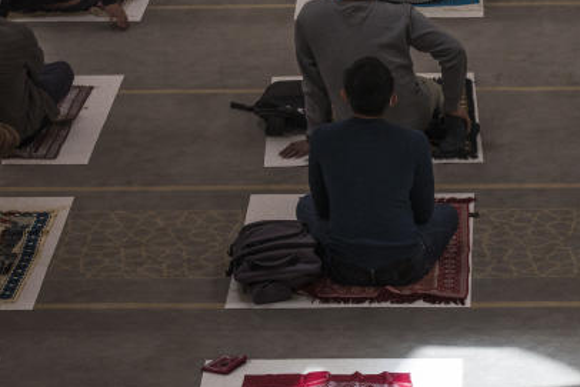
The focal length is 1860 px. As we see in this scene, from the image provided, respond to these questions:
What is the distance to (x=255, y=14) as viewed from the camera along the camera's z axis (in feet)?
31.6

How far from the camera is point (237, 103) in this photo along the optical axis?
8.62 m

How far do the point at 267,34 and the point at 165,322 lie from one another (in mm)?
2741

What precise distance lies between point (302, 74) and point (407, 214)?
150 cm

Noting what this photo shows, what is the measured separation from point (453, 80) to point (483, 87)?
96cm

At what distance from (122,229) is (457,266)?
1.43 metres

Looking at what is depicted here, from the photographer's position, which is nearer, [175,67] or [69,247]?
[69,247]

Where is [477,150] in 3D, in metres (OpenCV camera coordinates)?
(0.82, -0.19, 8.12)

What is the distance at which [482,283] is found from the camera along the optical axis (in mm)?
7118

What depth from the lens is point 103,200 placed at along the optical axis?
25.9ft

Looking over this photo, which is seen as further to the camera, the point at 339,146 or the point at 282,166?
the point at 282,166

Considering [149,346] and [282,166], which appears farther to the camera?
[282,166]

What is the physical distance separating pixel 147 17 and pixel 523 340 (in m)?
3.64

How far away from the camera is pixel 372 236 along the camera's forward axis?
6.89 metres

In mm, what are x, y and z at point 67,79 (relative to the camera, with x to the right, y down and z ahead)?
(-1040, -536, 8705)

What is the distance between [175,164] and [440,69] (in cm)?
128

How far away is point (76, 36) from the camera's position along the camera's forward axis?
9507 millimetres

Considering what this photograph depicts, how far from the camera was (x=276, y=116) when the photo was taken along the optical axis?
27.3ft

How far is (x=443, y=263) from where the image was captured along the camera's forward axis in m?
7.21

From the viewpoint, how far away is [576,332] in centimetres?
679

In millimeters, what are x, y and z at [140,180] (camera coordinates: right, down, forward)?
(-645, -56, 8054)
